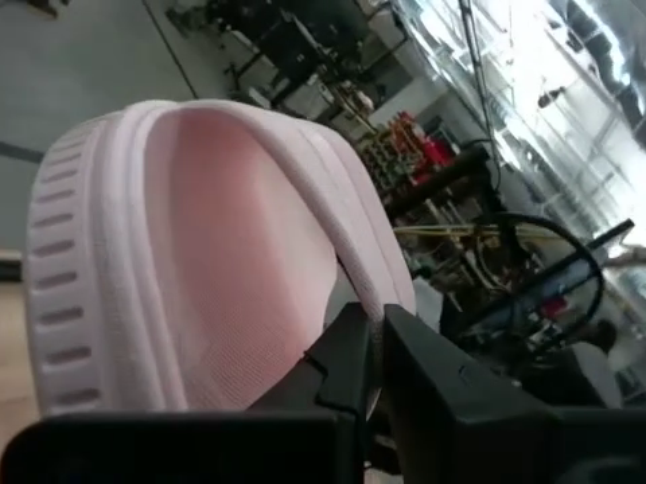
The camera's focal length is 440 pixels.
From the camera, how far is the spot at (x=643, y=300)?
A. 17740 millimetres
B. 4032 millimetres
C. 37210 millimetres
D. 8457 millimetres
B
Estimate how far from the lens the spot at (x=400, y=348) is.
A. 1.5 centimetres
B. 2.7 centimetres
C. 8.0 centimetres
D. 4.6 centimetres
C
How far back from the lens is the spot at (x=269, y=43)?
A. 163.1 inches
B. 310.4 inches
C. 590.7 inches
A
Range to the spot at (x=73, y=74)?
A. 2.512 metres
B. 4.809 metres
A
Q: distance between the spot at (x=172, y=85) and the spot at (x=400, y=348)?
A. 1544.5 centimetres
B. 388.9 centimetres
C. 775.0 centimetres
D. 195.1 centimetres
B
